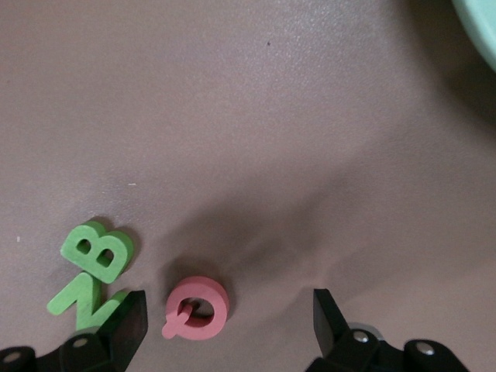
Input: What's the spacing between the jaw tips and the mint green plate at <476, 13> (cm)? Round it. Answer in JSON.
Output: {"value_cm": 16}
